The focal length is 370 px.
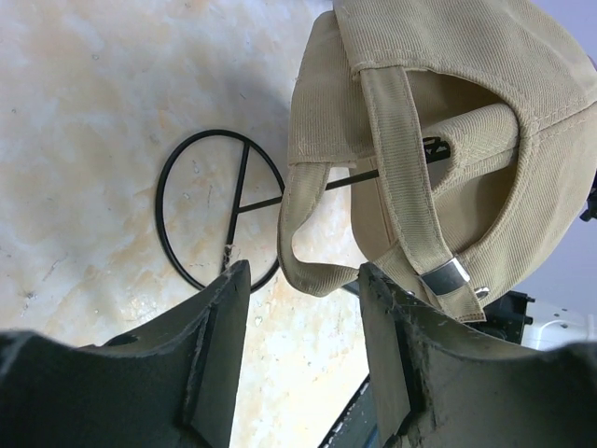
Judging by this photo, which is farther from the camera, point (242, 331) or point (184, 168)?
point (184, 168)

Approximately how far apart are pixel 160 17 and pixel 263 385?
12.57 inches

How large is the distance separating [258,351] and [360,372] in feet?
0.604

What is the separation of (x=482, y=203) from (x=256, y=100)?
0.257 m

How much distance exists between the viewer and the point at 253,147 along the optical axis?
344 mm

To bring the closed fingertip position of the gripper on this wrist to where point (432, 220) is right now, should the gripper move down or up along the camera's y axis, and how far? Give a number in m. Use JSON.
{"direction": "up", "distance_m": 0.021}

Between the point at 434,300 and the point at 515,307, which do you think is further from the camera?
the point at 515,307

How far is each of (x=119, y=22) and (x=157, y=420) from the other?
0.914 feet

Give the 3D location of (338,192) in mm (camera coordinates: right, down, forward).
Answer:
(43, -39, 449)

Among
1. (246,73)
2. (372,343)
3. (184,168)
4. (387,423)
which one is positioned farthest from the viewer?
(246,73)

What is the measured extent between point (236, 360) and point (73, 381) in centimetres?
8.3

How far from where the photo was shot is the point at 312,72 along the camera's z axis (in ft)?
0.533

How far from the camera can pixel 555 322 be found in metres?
0.489

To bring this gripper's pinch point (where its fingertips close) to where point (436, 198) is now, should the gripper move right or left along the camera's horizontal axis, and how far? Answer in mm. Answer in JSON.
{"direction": "right", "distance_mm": 54}

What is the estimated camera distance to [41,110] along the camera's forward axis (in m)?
0.212

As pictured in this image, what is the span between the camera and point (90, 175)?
230 mm

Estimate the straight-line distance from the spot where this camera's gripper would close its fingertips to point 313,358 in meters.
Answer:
0.269

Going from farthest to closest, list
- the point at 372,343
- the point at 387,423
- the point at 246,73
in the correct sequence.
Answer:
1. the point at 246,73
2. the point at 372,343
3. the point at 387,423

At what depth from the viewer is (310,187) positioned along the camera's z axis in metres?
0.148

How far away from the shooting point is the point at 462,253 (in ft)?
0.512

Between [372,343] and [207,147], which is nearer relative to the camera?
[372,343]

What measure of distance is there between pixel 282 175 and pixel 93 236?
0.622 feet

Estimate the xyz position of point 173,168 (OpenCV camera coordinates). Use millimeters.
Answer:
(-99, -43, 277)

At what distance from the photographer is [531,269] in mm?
181

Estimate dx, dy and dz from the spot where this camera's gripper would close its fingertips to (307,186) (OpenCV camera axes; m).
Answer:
(0.001, -0.035, -0.001)

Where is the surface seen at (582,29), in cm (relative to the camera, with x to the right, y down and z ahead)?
(47.4, -33.1, 61.3)

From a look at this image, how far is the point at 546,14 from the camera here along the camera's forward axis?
166mm
